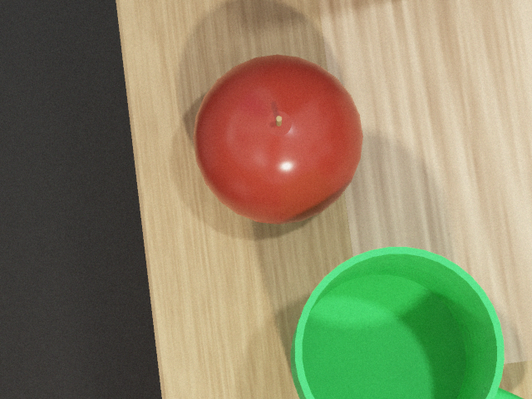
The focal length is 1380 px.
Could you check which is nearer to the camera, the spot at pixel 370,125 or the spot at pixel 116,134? spot at pixel 370,125
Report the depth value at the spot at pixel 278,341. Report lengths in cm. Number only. 67.6
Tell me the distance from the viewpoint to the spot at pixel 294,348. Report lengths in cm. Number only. 58.6
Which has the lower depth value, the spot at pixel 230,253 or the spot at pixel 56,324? spot at pixel 230,253
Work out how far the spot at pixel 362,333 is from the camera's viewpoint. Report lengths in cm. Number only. 67.2
